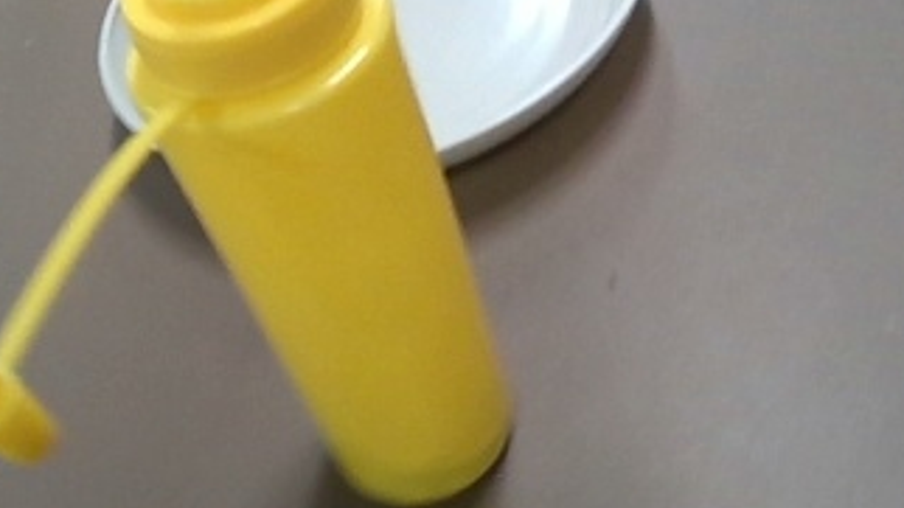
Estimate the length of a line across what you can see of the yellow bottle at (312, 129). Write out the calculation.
True size ~ 4.2 cm
Edge pixels: (187, 193), (408, 82)
Apparent size = sqrt((408 - 187)**2 + (193 - 82)**2) = 247 px
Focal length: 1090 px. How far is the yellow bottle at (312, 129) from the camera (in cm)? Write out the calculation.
Distance from the camera = focal length * true size / apparent size = 1090 * 4.2 / 247 = 18.5 cm
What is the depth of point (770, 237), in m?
0.296
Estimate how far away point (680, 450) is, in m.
0.261
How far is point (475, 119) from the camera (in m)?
0.338
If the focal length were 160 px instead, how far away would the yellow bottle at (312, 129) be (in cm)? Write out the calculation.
Distance from the camera = focal length * true size / apparent size = 160 * 4.2 / 247 = 2.7 cm
